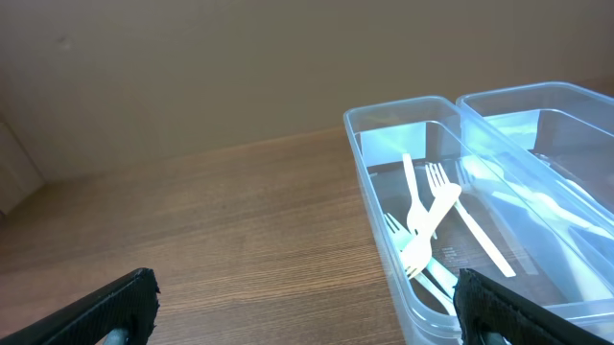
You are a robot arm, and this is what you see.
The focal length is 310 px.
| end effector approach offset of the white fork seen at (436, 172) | 30.3 centimetres |
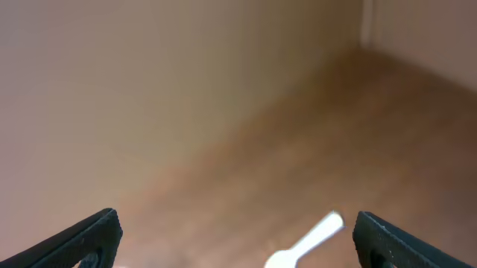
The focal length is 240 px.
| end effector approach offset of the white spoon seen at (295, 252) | 22.6 centimetres |
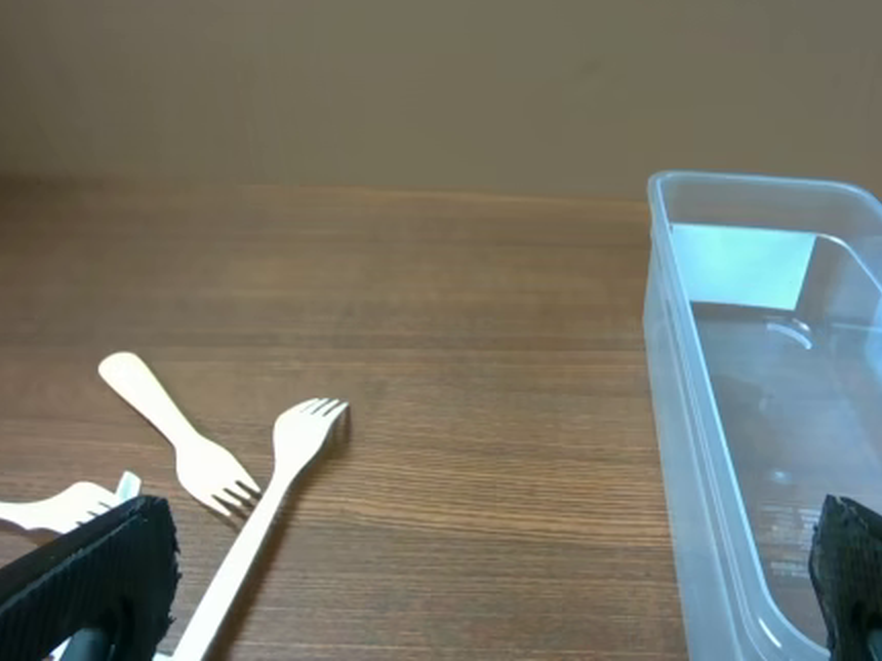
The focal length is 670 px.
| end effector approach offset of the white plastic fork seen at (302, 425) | 19.9 centimetres |
